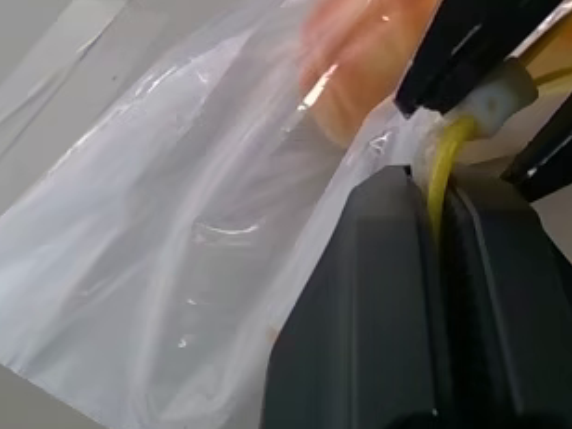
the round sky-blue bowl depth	Round sky-blue bowl not visible
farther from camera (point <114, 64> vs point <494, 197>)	Point <114, 64>
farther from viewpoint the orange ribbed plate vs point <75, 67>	No orange ribbed plate in view
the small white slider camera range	101 millimetres
